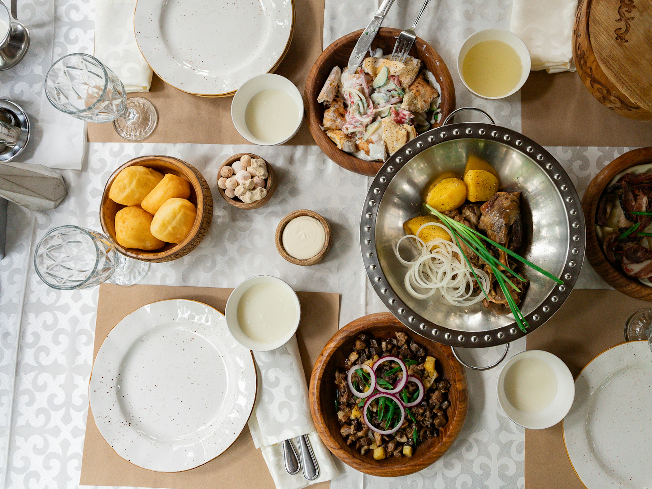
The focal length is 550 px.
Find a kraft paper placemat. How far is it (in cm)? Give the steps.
Pixel: (243, 451)
Edge pixels: (81, 485), (329, 293)
Apparent span = √((329 − 81)² + (485 − 293)²) = 314 px
Real span ≈ 51.6 cm
Distance = focal length × real span ÷ apparent span = 550 × 51.6 ÷ 314 = 90.4 cm
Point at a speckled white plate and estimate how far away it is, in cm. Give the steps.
Pixel: (171, 386)
Edge pixels: (144, 467), (200, 303)
Apparent span = √((200 − 144)² + (467 − 303)²) = 173 px
Real span ≈ 28.2 cm
Distance = focal length × real span ÷ apparent span = 550 × 28.2 ÷ 173 = 89.7 cm
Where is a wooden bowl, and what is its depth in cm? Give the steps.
Pixel: (329, 411)
Edge pixels: (318, 356), (451, 443)
Apparent span = √((451 − 318)² + (443 − 356)²) = 159 px
Real span ≈ 25.0 cm
Distance = focal length × real span ÷ apparent span = 550 × 25.0 ÷ 159 = 86.5 cm
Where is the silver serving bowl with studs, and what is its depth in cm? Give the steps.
Pixel: (537, 217)
Edge pixels: (359, 226), (585, 235)
Apparent span = √((585 − 359)² + (235 − 226)²) = 226 px
Real span ≈ 32.9 cm
Distance = focal length × real span ÷ apparent span = 550 × 32.9 ÷ 226 = 80.1 cm
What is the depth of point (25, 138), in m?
0.96
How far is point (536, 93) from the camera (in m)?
0.95
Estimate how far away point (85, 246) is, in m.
0.87
